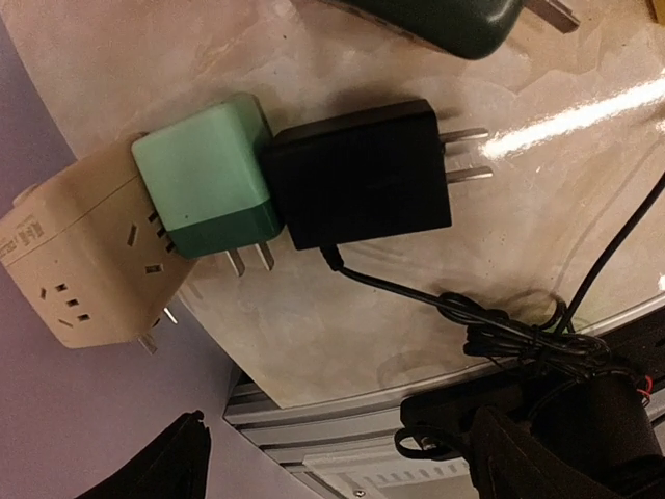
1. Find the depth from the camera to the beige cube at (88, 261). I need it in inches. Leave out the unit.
3.6
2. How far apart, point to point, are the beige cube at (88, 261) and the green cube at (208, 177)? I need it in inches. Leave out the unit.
1.7
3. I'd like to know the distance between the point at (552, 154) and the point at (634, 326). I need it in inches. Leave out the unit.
4.4
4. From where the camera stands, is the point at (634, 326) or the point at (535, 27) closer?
point at (535, 27)
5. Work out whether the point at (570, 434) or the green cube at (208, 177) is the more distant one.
point at (570, 434)
